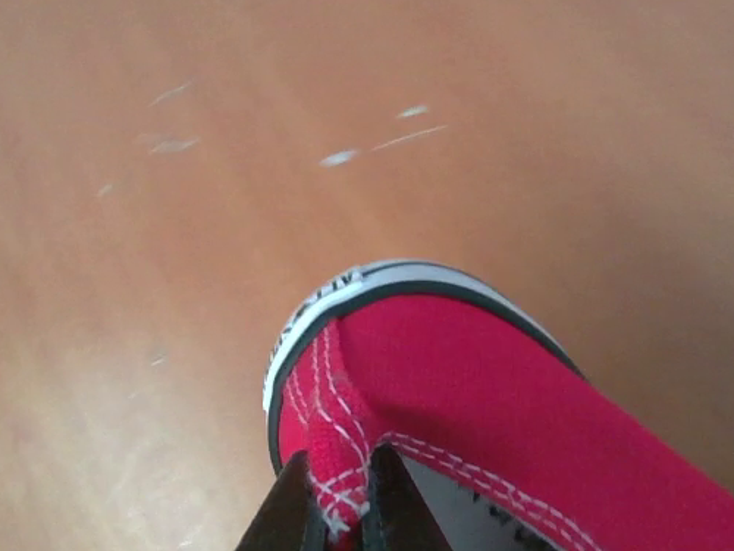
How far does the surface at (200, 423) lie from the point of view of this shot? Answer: ~24.8 cm
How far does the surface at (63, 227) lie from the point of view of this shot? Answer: ~28.5 cm
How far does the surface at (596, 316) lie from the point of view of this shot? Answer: ~22.7 cm
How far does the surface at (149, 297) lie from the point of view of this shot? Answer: ~26.7 cm
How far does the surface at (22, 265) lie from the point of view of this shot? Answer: ~28.5 cm
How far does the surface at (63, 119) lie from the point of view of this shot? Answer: ~30.0 cm
